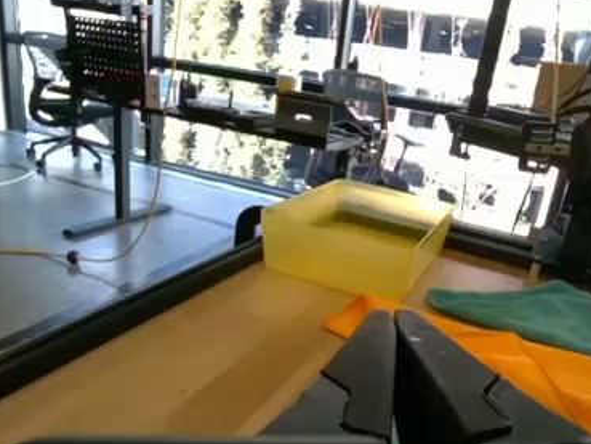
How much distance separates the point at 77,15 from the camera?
2.48m

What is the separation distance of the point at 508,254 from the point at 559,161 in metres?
0.19

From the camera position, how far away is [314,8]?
297.2 cm

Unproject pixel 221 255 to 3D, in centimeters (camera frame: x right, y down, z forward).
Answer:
(-7.8, 3.7, 57.4)

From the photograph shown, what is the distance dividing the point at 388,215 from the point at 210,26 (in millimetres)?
2796

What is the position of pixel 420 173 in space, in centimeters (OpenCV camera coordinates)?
(66.7, -25.3, 271.6)

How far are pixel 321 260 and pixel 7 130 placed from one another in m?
4.85

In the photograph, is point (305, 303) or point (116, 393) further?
point (305, 303)

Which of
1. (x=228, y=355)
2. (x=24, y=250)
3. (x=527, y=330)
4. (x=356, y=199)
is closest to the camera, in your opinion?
(x=228, y=355)

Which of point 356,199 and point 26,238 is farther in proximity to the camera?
point 26,238

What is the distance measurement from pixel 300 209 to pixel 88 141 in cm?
394.0

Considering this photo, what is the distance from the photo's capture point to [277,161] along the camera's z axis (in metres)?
3.74

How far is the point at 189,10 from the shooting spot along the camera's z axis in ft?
10.78

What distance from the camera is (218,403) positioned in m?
0.37

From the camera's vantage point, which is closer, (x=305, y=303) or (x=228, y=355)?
(x=228, y=355)

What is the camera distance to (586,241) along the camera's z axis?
0.66 m

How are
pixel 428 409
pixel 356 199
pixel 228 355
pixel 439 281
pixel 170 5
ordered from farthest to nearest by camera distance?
pixel 170 5, pixel 356 199, pixel 439 281, pixel 228 355, pixel 428 409

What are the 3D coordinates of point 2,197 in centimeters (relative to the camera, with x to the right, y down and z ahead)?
(-176.1, -13.9, 332.2)

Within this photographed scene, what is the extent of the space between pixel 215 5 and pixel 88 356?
3.14 m

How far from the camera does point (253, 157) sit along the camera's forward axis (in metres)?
3.82

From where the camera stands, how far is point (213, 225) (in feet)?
10.78

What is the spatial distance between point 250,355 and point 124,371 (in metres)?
0.10

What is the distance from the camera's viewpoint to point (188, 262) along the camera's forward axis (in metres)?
0.57
